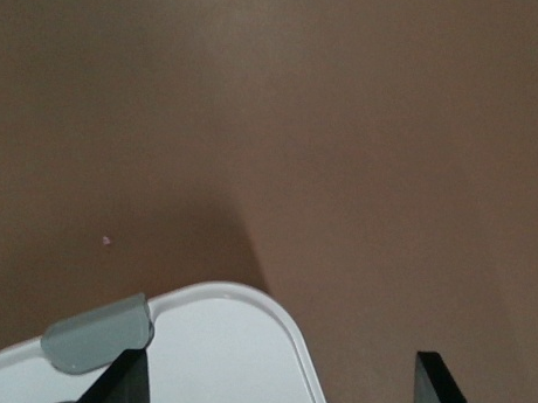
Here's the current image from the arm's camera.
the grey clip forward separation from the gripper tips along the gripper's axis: 10.7 cm
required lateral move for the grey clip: left
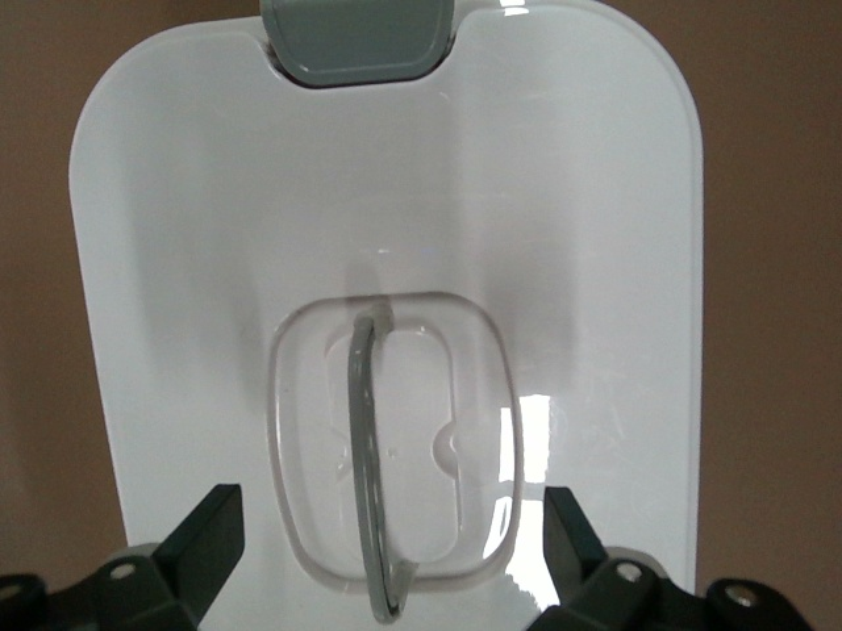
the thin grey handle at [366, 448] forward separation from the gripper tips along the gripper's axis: 2.6 cm
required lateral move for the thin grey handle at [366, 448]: left
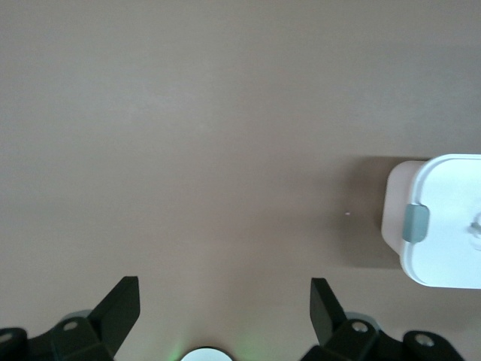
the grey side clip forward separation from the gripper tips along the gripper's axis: 31.9 cm
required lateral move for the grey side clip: right
